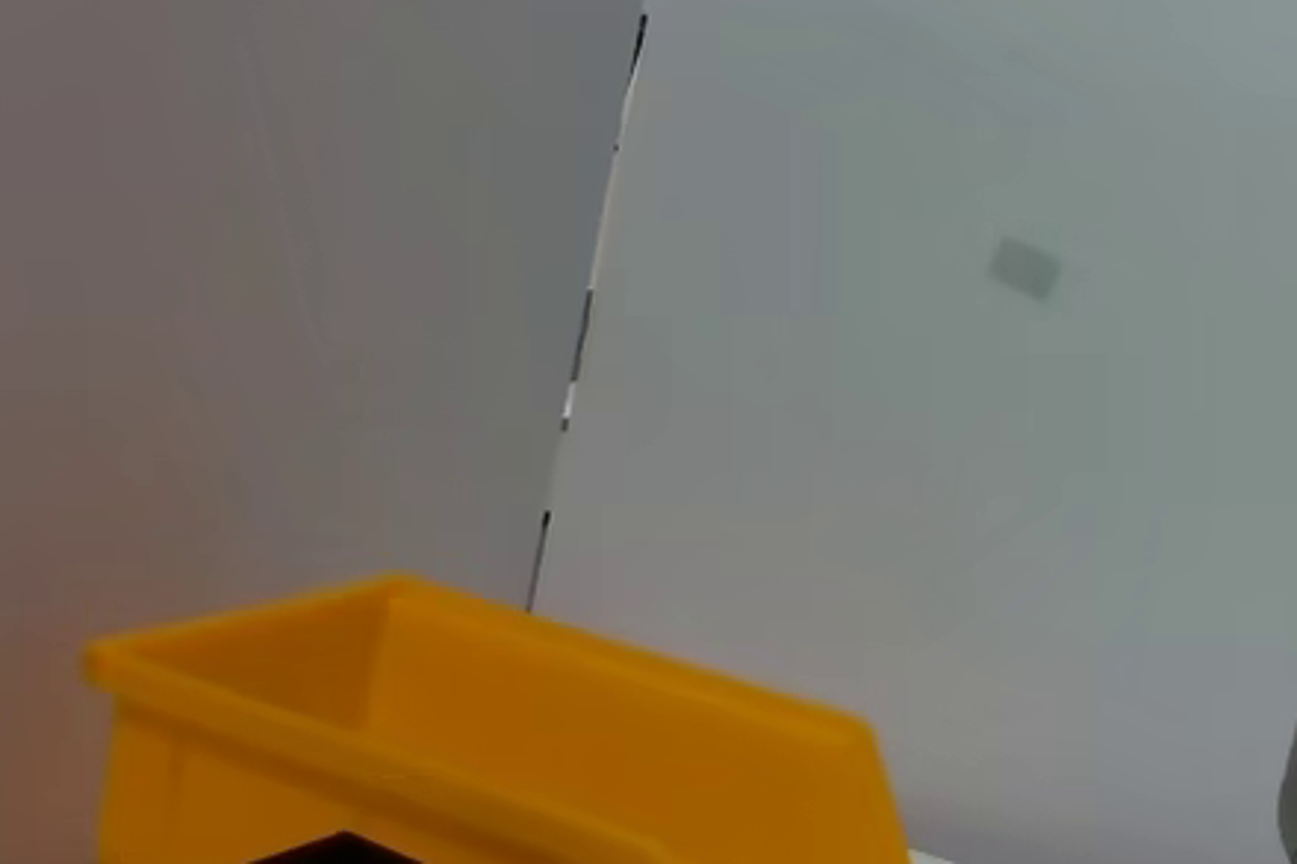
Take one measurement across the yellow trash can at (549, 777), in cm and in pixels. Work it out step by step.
True span: about 22.0 cm
Edges: (109, 772), (884, 781)
Apparent span = sqrt((884 - 109)^2 + (781 - 772)^2) = 775 px
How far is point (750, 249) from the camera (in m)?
0.821
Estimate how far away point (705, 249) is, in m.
0.824
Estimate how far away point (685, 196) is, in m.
0.823
